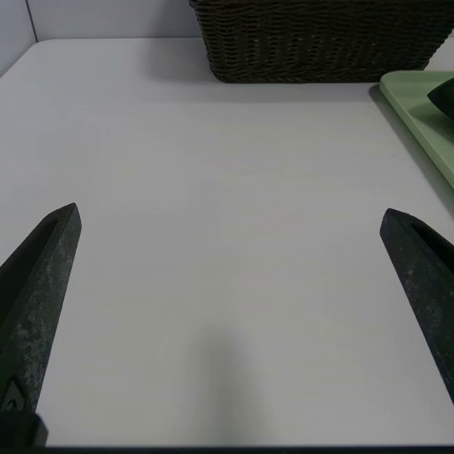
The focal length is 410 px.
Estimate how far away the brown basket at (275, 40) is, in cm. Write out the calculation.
Physical span ≈ 24.3 cm
Edges: (204, 41), (443, 41)
Span in pixels = 443 - 204 = 239 px
Depth = focal length × physical span / span in pixels = 410 × 24.3 / 239 = 41.7 cm
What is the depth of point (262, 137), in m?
0.360
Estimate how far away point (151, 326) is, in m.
0.214
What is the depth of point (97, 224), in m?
0.275
